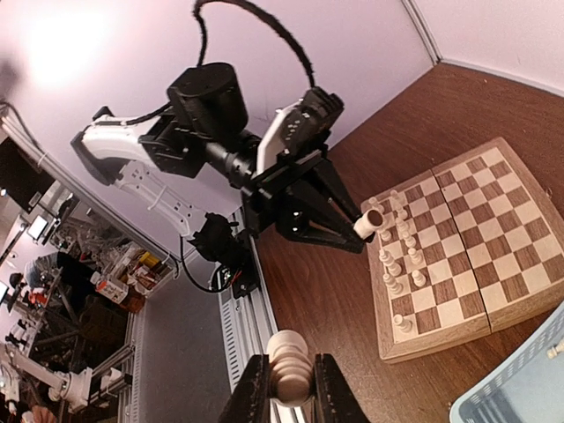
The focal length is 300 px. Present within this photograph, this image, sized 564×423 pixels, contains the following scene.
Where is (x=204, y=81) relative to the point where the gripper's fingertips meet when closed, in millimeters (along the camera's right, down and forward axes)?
(-76, -171, 157)

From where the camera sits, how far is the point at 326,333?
0.43 metres

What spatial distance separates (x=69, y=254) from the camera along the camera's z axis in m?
3.29

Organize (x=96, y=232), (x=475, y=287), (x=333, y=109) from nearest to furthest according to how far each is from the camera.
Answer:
(x=333, y=109) < (x=475, y=287) < (x=96, y=232)

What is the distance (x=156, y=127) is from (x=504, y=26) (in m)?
0.68

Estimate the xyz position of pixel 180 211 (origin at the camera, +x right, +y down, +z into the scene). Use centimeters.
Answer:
(-20.7, 0.5, 55.9)

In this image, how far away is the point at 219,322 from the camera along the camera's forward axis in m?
0.60

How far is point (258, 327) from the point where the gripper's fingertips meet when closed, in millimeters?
471

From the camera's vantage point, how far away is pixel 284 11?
608 millimetres

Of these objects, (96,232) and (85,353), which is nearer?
(96,232)

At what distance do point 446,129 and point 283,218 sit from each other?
0.46 meters

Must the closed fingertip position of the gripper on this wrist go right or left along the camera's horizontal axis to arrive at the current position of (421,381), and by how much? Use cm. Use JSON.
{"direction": "right", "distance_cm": 16.4}

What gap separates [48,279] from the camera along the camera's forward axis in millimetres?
2660

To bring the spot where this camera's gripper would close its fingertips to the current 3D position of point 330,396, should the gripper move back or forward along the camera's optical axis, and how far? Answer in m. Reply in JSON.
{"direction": "back", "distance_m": 0.026}

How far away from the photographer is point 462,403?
0.645ft

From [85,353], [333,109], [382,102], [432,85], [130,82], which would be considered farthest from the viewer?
[85,353]

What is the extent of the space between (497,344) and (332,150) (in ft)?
1.94

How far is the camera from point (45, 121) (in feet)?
1.91

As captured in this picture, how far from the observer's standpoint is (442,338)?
0.30 m

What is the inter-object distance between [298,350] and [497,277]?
1.070 ft

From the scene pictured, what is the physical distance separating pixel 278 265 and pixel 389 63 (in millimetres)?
616

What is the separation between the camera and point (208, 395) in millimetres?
484

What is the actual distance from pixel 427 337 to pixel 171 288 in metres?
0.73

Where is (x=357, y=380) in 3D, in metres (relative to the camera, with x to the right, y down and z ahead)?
(0.096, 0.233, 0.354)

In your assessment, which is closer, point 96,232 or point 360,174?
point 360,174

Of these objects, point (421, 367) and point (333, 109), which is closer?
point (333, 109)

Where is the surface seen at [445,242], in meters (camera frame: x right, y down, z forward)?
(0.221, 0.047, 0.374)
